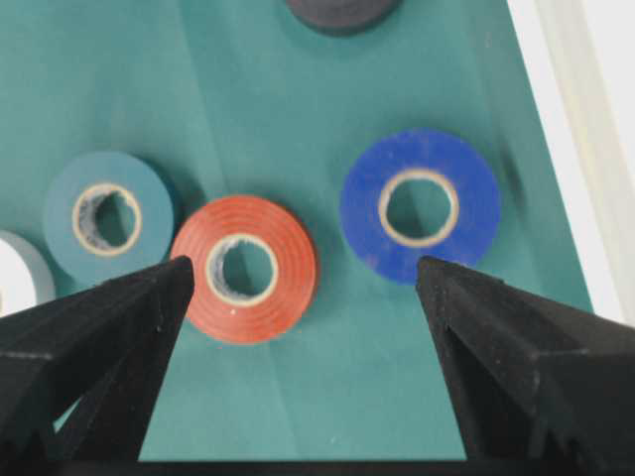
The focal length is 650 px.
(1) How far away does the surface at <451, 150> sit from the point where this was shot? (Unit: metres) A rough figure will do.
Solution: approximately 0.29 metres
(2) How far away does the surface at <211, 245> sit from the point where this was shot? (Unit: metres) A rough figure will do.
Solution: approximately 0.32 metres
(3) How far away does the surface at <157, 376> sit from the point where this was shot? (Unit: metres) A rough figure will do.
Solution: approximately 0.13 metres
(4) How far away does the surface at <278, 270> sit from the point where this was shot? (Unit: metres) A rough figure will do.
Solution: approximately 0.31 metres
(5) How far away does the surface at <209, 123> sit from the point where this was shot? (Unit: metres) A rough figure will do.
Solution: approximately 0.33 metres
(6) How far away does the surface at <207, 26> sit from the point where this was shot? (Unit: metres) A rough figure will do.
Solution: approximately 0.32 metres
